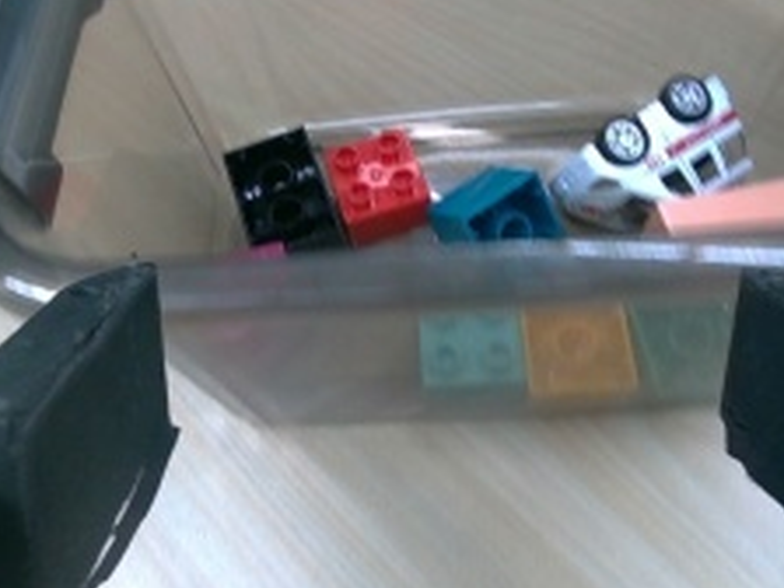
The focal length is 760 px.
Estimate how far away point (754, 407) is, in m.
0.09
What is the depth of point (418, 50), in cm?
29.8
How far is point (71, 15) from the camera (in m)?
0.20
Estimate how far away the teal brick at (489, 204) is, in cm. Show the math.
True size: about 3.9 cm
Opposite edges: (435, 204), (551, 204)
Size in the image = 551 - 435 = 116 px
Depth = focal length * true size / size in the image = 760 * 3.9 / 116 = 25.6 cm
